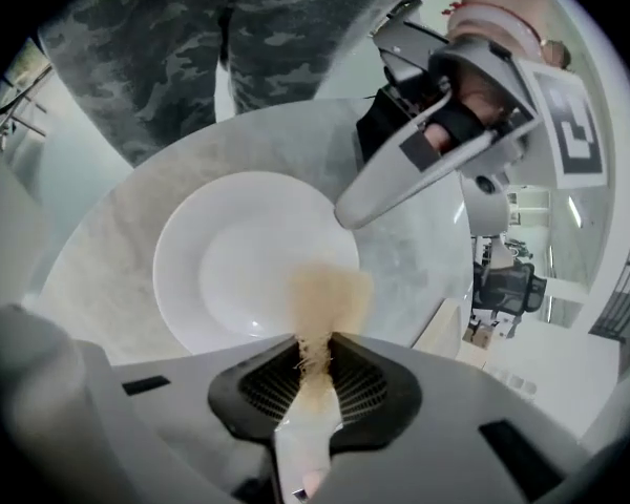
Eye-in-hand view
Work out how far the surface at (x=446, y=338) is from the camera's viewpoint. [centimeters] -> 26.5
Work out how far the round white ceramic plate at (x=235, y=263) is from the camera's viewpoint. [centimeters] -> 10.6
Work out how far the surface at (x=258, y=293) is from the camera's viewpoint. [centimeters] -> 11.2
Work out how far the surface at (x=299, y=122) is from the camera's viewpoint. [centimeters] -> 11.7
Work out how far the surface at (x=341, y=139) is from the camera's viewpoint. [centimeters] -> 13.3
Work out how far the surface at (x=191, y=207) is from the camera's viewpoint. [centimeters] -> 8.9
